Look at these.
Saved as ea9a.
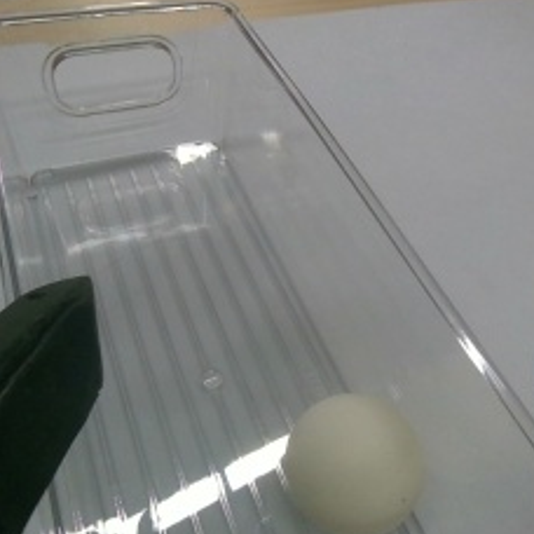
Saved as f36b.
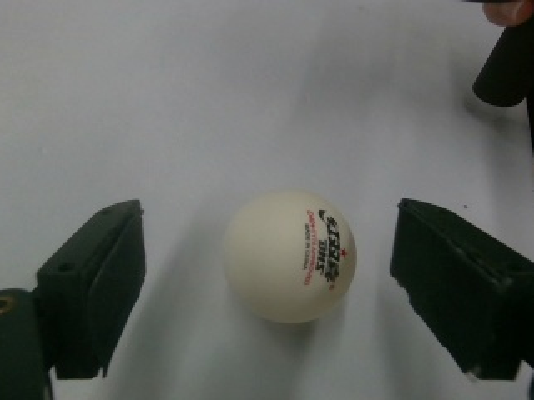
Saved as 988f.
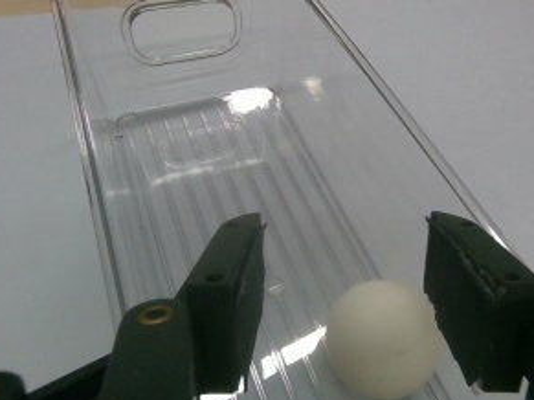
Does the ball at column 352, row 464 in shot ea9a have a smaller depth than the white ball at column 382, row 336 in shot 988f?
No

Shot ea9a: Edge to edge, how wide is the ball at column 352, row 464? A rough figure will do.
39 mm

